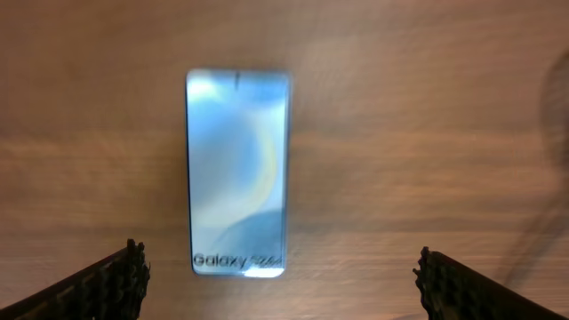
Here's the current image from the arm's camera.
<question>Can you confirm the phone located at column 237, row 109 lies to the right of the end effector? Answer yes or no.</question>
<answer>No</answer>
